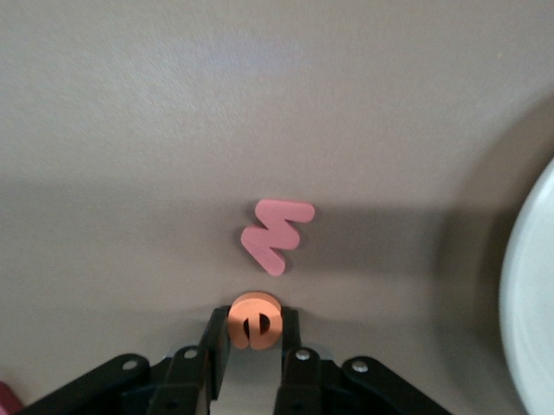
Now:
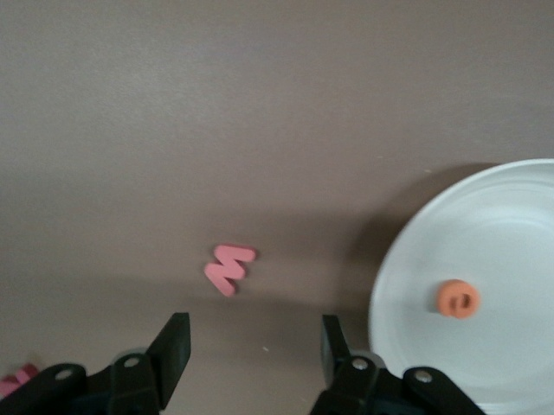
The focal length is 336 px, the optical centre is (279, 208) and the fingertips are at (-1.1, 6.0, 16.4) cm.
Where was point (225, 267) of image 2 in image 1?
[272, 232]
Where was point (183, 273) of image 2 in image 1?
[208, 247]
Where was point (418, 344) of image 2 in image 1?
out of view
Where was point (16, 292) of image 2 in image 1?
out of view
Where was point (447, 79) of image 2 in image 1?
out of view
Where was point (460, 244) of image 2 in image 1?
out of view
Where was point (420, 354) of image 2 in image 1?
out of view
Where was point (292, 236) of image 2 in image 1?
[367, 183]
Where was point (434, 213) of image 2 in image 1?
out of view
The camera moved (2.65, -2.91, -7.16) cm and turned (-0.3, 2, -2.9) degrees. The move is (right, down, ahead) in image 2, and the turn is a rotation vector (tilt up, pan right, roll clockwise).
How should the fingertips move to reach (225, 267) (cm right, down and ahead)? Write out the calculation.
Match in image 1: (272, 232)
Lens distortion: small
With the camera's turn undone = (272, 232) rotated by (0.3, -2, 2.9) degrees = (259, 230)
Parallax in y = 230 - 267 = -37 px
Pixels from centre = 230 - 208 = 22 px
Depth = (focal length × move down - pixels from centre × move ahead) / parallax = (336 × (-2.91) - 22 × (-7.16)) / (-37) = (-977.76 - (-157.52)) / (-37) = -820.24 / (-37) = 22.2 cm
Right of the camera = (x - centre x) × depth / focal length = (225 - 279) × 22.2 / 336 = -3.6 cm
Down from the camera = (y - centre y) × depth / focal length = (267 - 208) × 22.2 / 336 = 3.9 cm
From the fingertips = (right, down, depth) - fingertips = (-3.6, 3.9, 22.2) - (-1.1, 6.0, 16.4) = (-2.5, -2.1, 5.8) cm
Would closing now pinch that exact spot? no
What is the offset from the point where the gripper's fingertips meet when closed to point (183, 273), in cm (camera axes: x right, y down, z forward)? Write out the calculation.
Match in image 1: (208, 247)
Lens distortion: small
With the camera's turn undone = (208, 247) rotated by (0.3, -2, 2.9) degrees = (194, 242)
Parallax in y = 242 - 273 = -31 px
Pixels from centre = 242 - 208 = 34 px
Depth = (focal length × move down - pixels from centre × move ahead) / parallax = (336 × (-2.91) - 34 × (-7.16)) / (-31) = (-977.76 - (-243.44)) / (-31) = -734.32 / (-31) = 23.7 cm
Right of the camera = (x - centre x) × depth / focal length = (183 - 279) × 23.7 / 336 = -6.8 cm
Down from the camera = (y - centre y) × depth / focal length = (273 - 208) × 23.7 / 336 = 4.6 cm
From the fingertips = (right, down, depth) - fingertips = (-6.8, 4.6, 23.7) - (-1.1, 6.0, 16.4) = (-5.7, -1.4, 7.3) cm
Would closing now pinch that exact spot? no
